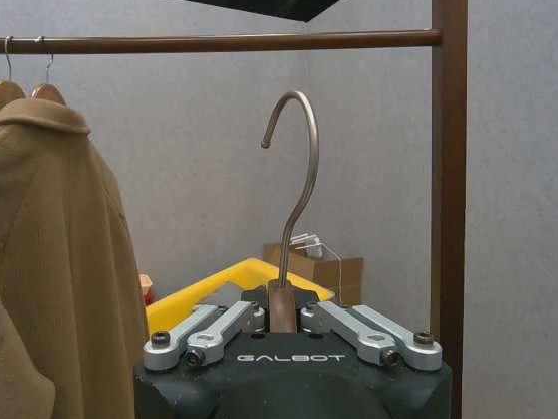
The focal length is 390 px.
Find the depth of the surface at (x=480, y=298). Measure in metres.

1.33 m

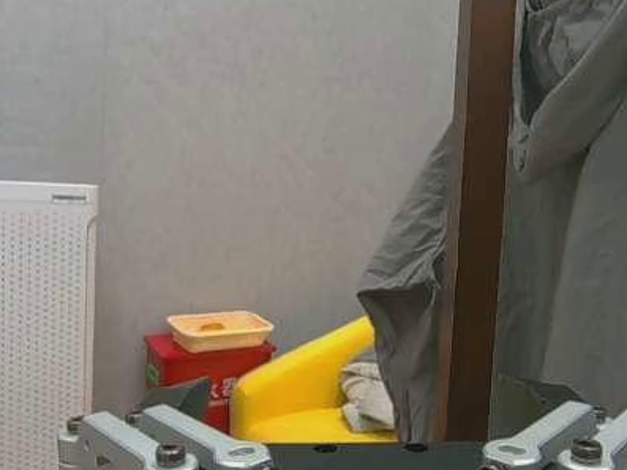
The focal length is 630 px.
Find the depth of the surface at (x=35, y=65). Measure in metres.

1.70 m

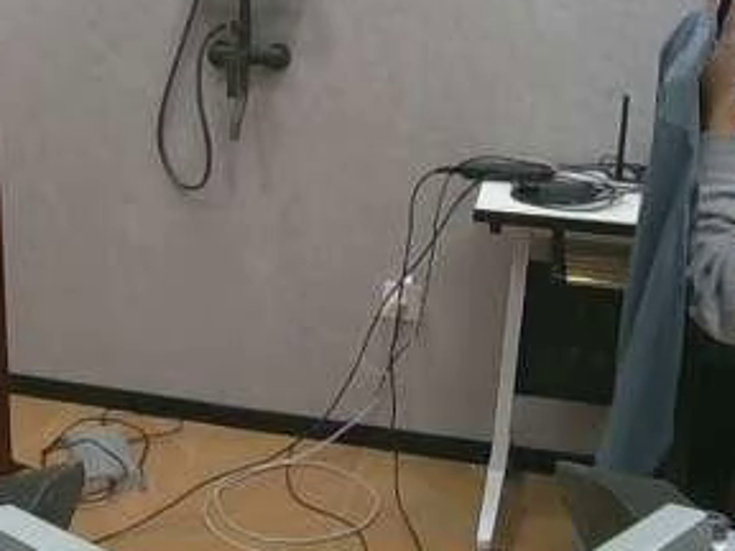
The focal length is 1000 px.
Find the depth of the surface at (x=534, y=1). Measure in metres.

2.20 m

